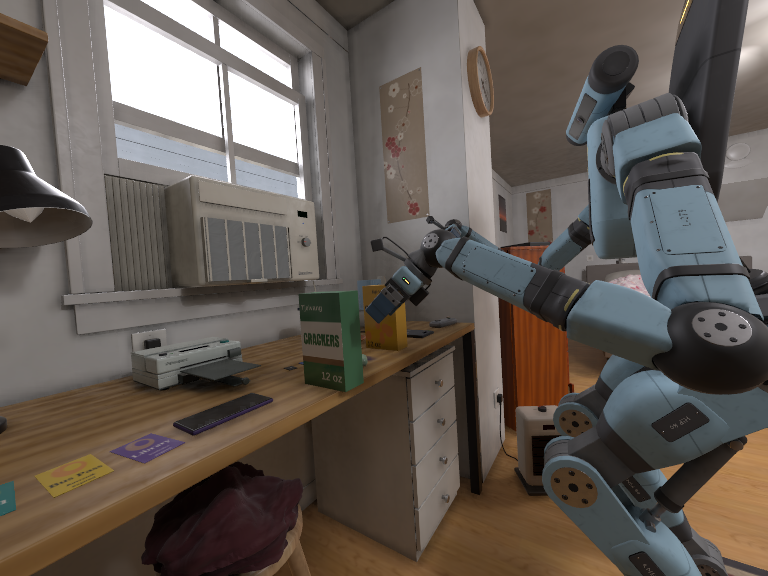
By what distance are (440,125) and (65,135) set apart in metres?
1.29

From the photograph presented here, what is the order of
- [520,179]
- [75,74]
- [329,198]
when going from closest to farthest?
1. [75,74]
2. [329,198]
3. [520,179]

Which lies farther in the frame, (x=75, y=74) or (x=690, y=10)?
(x=75, y=74)

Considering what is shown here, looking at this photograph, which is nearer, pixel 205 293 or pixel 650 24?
pixel 205 293

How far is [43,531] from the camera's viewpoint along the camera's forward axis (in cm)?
30.1

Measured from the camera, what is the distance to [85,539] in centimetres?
31.5

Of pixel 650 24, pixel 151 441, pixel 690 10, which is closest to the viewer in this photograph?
pixel 151 441

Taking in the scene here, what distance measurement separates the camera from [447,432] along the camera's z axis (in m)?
1.26

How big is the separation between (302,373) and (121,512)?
43.8cm

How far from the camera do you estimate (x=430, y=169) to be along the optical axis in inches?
57.99

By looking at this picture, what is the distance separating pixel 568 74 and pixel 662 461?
253.9 cm

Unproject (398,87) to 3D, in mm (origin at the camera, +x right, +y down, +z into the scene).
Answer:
(72, -989, 1536)

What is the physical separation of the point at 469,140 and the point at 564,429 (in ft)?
4.02

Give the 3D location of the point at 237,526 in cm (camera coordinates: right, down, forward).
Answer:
(-26.7, 43.5, 56.8)

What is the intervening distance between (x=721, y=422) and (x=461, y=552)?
2.988 ft

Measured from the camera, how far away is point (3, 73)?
669 millimetres

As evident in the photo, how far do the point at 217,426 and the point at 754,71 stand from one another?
395.6 centimetres

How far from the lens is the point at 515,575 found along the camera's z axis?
99.2 cm

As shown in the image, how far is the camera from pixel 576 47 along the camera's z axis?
193.2cm

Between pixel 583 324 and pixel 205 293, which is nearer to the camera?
pixel 583 324

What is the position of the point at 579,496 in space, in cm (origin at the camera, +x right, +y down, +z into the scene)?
(45.0, 48.0, 71.7)

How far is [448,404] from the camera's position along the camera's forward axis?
1281 millimetres

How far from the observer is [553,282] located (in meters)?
0.44
